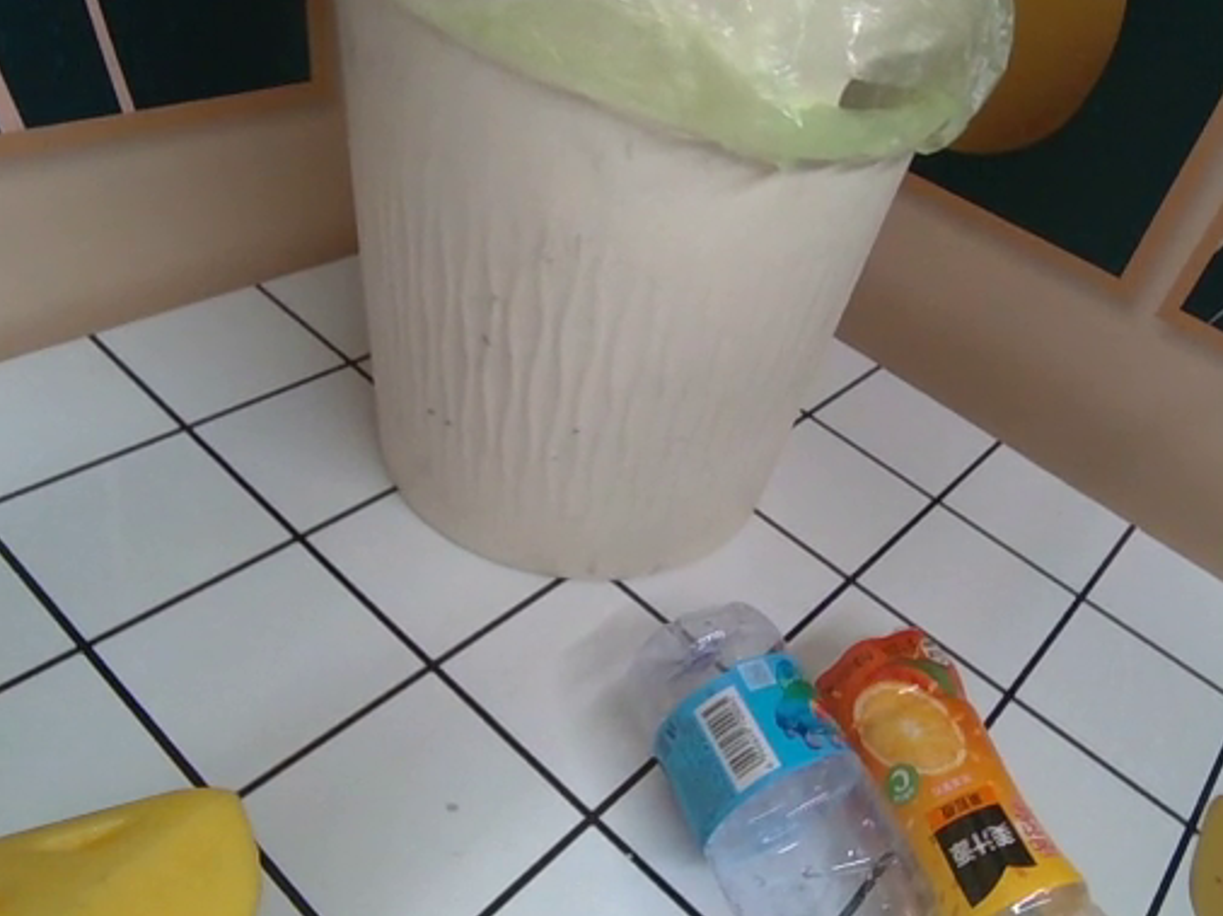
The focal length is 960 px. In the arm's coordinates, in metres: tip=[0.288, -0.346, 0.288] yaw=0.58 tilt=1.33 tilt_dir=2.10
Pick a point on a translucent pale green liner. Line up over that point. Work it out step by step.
Translucent pale green liner: at (740, 51)
Where the gripper would land: below the image
Error right in the image ≈ 0.005 m
Error up in the image ≈ 0.250 m
Image right, in the arm's axes = (cos(yaw), sin(yaw)) = (cos(0.58), sin(0.58)) = (0.836, 0.548)
Image up, in the arm's axes = (-sin(yaw), cos(yaw)) = (-0.548, 0.836)
Move = error right · image right + error up · image up = 0.005 · (0.836, 0.548) + 0.250 · (-0.548, 0.836) = (-0.133, 0.212) m
New position = tip + move = (0.288, -0.346) + (-0.133, 0.212) = (0.155, -0.134) m
Length of the move = √((-0.133)² + 0.212²) = 0.250 m
Already lined up (within 0.02 m)? 0.250 ≥ 0.02, so no
